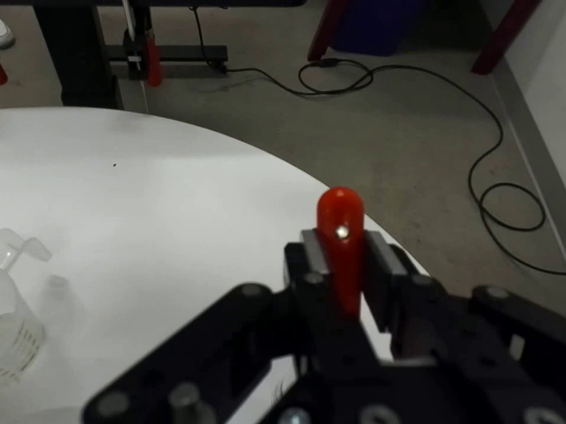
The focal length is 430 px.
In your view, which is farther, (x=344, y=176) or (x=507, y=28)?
(x=507, y=28)

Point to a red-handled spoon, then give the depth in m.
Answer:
(341,206), 0.163 m

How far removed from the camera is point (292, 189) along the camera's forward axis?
48.3cm

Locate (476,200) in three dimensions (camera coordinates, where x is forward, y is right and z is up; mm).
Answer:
(1520, 658, 39)

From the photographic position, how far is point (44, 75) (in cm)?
160.1

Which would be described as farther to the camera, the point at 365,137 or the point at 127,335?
the point at 365,137

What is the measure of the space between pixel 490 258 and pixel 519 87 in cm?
73.1

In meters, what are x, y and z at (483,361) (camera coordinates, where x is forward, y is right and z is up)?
(0.091, 0.041, -0.031)

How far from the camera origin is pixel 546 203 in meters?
1.520

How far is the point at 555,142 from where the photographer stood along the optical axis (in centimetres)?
149.6

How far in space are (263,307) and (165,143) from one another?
0.416m

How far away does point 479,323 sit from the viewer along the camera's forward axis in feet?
0.342

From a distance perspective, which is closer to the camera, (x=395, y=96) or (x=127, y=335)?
(x=127, y=335)

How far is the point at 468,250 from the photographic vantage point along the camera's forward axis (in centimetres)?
141.0

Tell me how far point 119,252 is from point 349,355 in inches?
14.61

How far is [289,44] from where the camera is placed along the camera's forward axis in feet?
6.095

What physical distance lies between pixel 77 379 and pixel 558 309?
1398 millimetres

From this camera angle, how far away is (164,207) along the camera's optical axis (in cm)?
45.1
